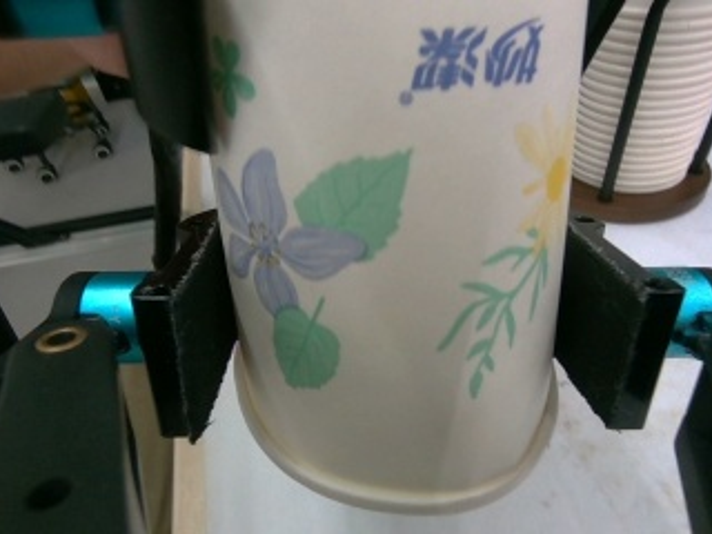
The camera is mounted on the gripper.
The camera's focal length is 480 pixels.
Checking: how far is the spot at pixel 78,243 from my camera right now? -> 140.9 centimetres
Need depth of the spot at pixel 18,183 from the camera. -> 172.9 centimetres
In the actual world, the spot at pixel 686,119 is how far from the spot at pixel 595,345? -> 22.9 centimetres
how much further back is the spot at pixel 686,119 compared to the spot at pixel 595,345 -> 16.5 centimetres
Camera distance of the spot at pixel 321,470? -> 9.2 centimetres
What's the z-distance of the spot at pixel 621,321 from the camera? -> 8.3 centimetres
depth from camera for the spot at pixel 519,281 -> 7.8 centimetres
